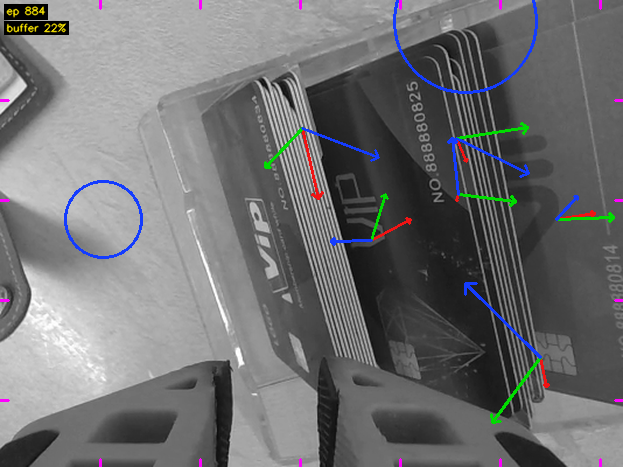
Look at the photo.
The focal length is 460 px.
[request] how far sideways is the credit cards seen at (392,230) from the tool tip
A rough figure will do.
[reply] Roughly 1 inch to the right for the credit cards seen at (392,230).
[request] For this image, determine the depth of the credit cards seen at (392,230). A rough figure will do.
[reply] Maybe 4 inches.
